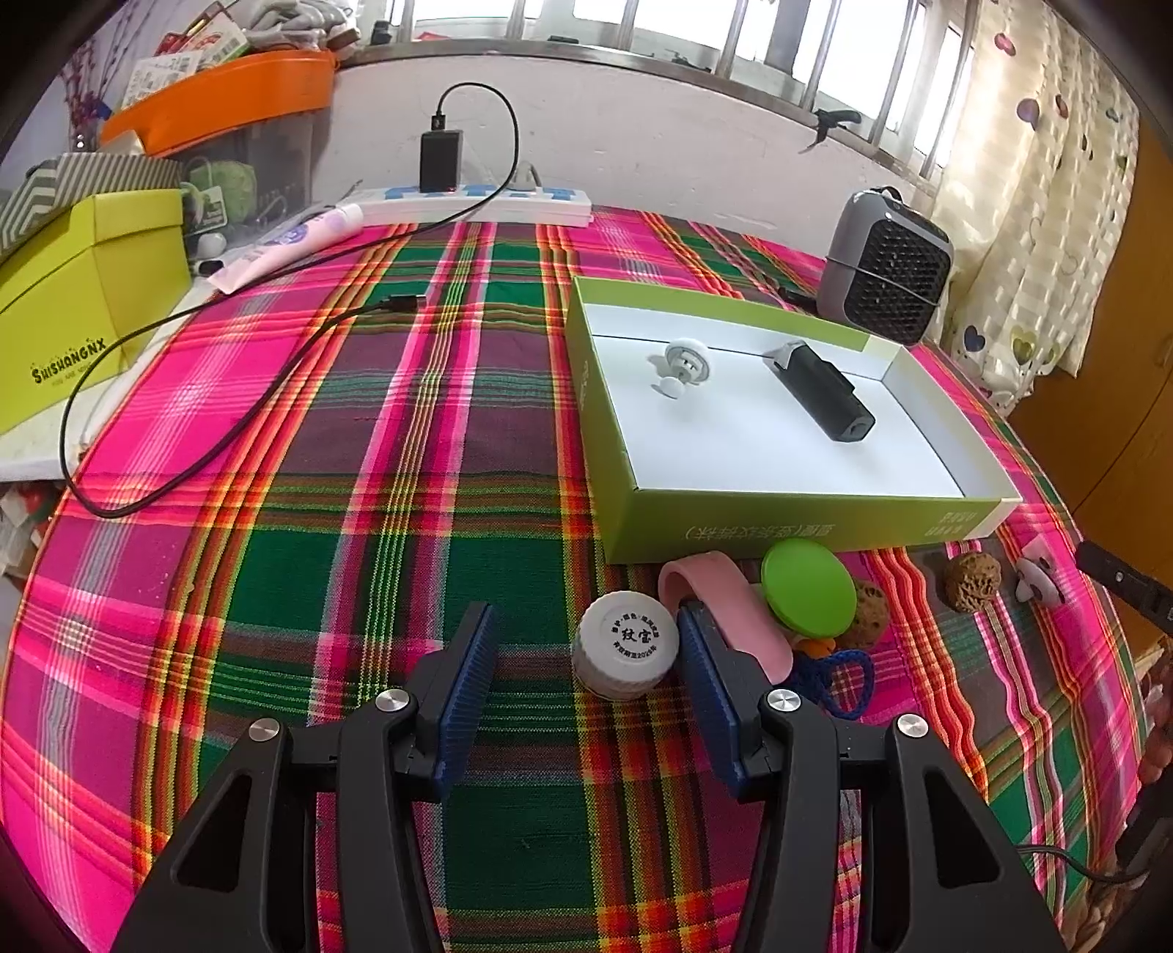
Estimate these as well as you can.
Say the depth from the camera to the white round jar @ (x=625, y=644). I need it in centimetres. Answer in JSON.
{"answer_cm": 10.9}
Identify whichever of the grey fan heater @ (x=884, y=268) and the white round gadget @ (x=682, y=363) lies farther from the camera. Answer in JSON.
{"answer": "grey fan heater"}
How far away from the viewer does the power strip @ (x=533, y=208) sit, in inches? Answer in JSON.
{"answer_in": 14.2}
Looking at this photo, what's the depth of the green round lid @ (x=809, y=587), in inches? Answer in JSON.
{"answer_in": 4.5}
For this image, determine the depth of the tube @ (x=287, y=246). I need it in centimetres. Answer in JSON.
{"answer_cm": 25.3}
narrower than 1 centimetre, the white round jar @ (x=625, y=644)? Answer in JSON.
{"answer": false}
